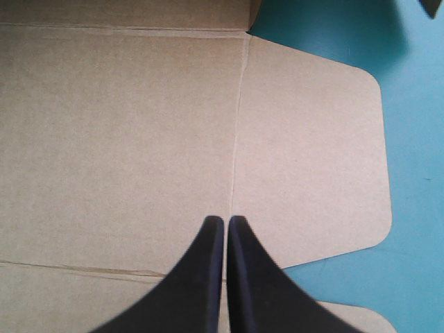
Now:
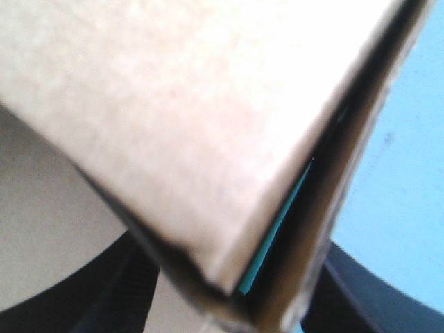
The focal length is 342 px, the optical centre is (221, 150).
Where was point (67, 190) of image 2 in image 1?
[75, 47]
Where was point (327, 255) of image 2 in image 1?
on the gripper
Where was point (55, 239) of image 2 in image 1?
[80, 85]
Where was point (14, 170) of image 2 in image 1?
[19, 50]
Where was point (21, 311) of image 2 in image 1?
on the gripper
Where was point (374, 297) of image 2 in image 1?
on the gripper
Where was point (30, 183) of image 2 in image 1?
[39, 54]
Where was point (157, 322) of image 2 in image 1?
[197, 108]
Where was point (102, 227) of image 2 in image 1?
[118, 61]
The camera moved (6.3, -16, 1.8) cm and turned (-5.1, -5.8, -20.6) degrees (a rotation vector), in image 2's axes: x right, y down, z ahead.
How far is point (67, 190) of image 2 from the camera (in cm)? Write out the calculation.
Match in image 1: (75, 47)
Lens distortion: small
With the camera's turn undone = (75, 47) rotated by (5.1, 5.8, 20.6) degrees = (160, -22)
Parallax in y = -22 - 190 = -212 px
Pixels from centre = -22 - 150 = -172 px
Depth = (focal length × move down - pixels from centre × move ahead) / parallax = (342 × (-16) - (-172) × 1.8) / (-212) = (-5472 - (-309.6)) / (-212) = -5162.4 / (-212) = 24.4 cm
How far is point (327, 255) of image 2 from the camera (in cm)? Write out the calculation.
Match in image 1: it moves with the camera, so can't triangulate
Depth by eye ≈ 9.2 cm
